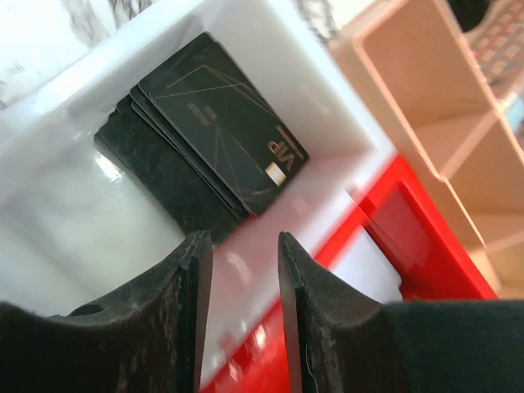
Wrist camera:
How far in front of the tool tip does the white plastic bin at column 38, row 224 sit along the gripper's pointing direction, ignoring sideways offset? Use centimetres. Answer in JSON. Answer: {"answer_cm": 2.5}
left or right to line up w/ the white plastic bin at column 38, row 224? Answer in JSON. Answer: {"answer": "left"}
